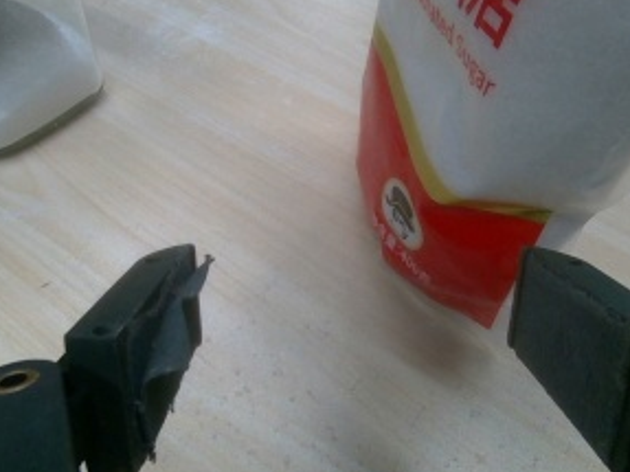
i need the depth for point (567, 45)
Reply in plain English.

8.4 centimetres or so.

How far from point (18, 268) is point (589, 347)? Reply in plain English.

About 17.8 centimetres, straight-line.

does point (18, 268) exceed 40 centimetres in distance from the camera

No

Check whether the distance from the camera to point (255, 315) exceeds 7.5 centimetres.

Yes

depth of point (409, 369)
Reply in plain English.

Roughly 15.7 centimetres from the viewpoint.

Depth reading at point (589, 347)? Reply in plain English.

Close to 7.7 centimetres.

